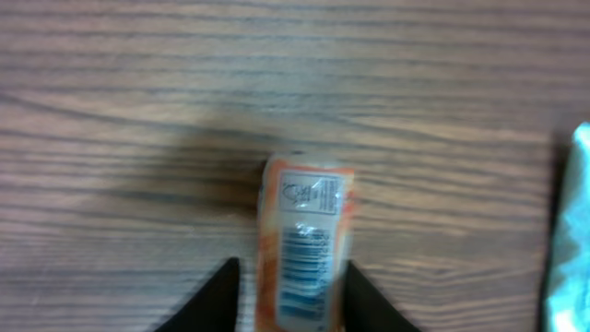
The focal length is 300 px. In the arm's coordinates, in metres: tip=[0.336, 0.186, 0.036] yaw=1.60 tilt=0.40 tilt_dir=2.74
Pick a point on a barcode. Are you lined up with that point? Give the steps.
Barcode: at (306, 259)
Spot straight below the gripper: (291, 274)
Error right in the picture ≈ 0.001 m
Error up in the picture ≈ 0.012 m
Picture right, in the arm's axes = (cos(yaw), sin(yaw)) = (cos(1.60), sin(1.60)) = (-0.029, 1.000)
Picture up, in the arm's axes = (-sin(yaw), cos(yaw)) = (-1.000, -0.029)
Move = error right × picture right + error up × picture up = 0.001 × (-0.029, 1.000) + 0.012 × (-1.000, -0.029) = (-0.012, 0.001) m
New position = tip + move = (0.336, 0.186) + (-0.012, 0.001) = (0.324, 0.187) m
Length of the move = √((-0.012)² + 0.001²) = 0.012 m
Lined up (within 0.02 m)? 0.012 < 0.02, so yes
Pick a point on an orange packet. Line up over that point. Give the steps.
Orange packet: at (306, 190)
Spot straight below the gripper: (291, 274)
Error right in the picture ≈ 0.001 m
Error up in the picture ≈ 0.030 m
Picture right, in the arm's axes = (cos(yaw), sin(yaw)) = (cos(1.60), sin(1.60)) = (-0.029, 1.000)
Picture up, in the arm's axes = (-sin(yaw), cos(yaw)) = (-1.000, -0.029)
Move = error right × picture right + error up × picture up = 0.001 × (-0.029, 1.000) + 0.030 × (-1.000, -0.029) = (-0.030, 0.000) m
New position = tip + move = (0.336, 0.186) + (-0.030, 0.000) = (0.306, 0.186) m
Length of the move = √((-0.030)² + 0.000²) = 0.030 m
Lined up before the move (within 0.02 m)? 0.030 ≥ 0.02, so no
